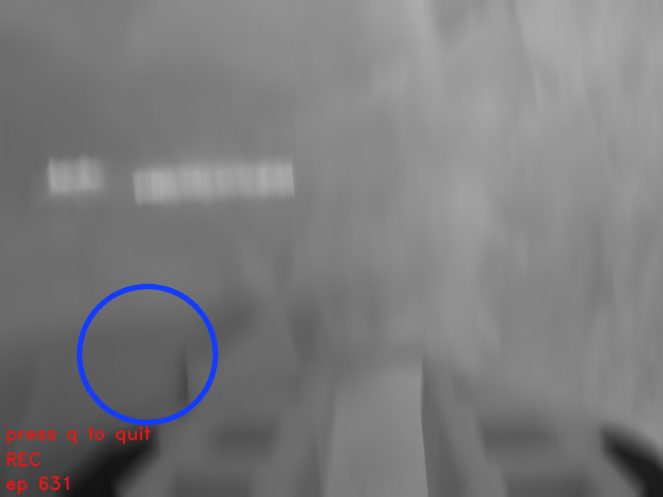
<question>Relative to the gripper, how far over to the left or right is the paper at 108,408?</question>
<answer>left by 4 cm</answer>
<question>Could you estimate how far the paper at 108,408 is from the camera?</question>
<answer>7 cm</answer>
